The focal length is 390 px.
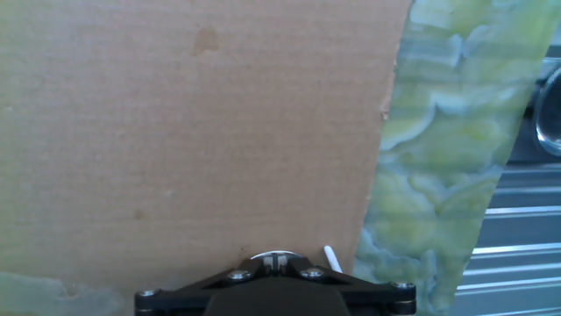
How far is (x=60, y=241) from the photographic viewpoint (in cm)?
23.2

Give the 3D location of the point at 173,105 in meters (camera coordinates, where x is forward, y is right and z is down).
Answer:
(0.206, -0.057, -0.025)

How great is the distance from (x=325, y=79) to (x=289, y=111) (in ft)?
0.085

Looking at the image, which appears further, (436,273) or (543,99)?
(436,273)

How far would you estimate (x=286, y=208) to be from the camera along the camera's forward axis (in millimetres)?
249

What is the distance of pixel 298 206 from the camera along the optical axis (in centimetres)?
25.1

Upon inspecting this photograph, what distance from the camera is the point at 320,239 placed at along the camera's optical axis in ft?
0.878

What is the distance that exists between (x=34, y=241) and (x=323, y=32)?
0.201 meters

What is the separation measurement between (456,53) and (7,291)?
30.4cm

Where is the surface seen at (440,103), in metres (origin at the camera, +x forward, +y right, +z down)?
(0.241, 0.095, -0.031)

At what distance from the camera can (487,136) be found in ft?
0.845

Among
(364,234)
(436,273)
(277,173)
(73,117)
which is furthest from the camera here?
(436,273)

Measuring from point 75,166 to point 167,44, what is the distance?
8.3 centimetres

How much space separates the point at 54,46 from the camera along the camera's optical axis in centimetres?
18.4

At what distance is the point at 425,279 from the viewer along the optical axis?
12.33 inches

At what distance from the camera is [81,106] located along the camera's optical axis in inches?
7.81

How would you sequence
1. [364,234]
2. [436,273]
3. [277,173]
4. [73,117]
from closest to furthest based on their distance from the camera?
[73,117] < [277,173] < [364,234] < [436,273]

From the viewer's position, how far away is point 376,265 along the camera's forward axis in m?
0.298

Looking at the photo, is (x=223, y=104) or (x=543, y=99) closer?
(x=223, y=104)

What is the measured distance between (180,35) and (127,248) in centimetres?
13.4

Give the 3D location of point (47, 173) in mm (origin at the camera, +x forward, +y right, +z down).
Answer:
(212, -125, 10)

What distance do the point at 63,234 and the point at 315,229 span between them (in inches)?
5.97

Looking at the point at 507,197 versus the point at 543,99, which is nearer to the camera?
the point at 543,99
